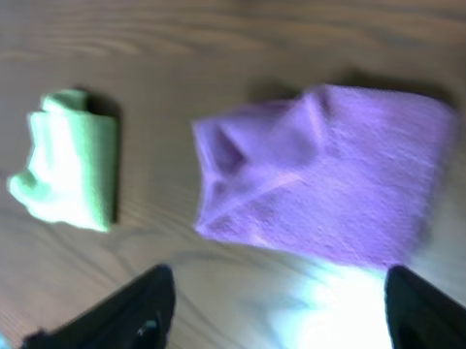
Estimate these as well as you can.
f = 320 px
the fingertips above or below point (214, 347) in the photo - Above
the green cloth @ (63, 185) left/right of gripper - Left
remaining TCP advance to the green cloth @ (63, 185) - 24.4 centimeters
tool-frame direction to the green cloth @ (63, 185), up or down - Down
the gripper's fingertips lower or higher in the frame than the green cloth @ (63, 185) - Lower
